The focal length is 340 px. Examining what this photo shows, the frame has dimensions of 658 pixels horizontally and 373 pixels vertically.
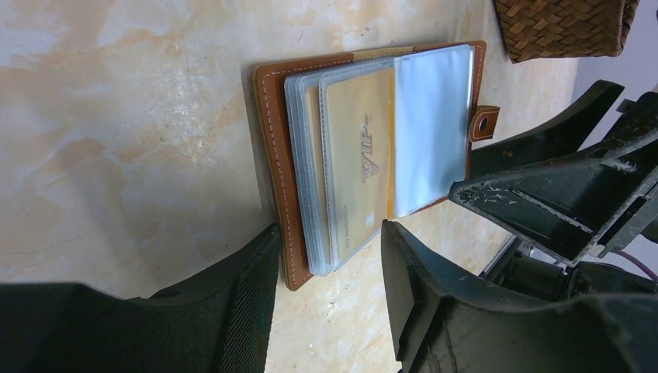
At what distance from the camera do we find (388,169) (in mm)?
186

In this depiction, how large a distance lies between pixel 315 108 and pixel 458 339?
0.10 metres

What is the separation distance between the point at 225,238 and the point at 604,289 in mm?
442

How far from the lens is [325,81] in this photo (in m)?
0.13

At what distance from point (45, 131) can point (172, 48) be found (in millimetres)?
42

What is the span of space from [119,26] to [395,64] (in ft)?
0.40

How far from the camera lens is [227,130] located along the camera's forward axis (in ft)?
0.41

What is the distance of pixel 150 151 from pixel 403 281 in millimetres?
89

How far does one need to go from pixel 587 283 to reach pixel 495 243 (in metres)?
0.11

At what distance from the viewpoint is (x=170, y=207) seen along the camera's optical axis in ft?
0.38

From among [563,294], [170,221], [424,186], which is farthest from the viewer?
[563,294]

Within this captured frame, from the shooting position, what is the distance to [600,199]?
0.19 meters

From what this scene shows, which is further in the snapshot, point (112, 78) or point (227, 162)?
point (227, 162)

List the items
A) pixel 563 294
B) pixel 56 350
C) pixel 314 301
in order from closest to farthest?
pixel 56 350
pixel 314 301
pixel 563 294

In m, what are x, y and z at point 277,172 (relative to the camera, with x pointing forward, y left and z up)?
(0.136, 0.023, 0.006)

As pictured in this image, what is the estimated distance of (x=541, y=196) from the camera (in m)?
0.20

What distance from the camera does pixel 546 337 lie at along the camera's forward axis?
40 millimetres

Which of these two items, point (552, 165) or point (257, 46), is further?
point (552, 165)

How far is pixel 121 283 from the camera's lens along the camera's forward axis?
0.361 ft

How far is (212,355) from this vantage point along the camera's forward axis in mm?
72

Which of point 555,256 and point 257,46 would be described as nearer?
point 257,46

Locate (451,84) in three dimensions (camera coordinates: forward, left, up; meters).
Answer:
(0.198, -0.069, 0.061)

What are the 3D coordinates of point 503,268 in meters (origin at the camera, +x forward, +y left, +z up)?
(0.449, -0.228, -0.110)
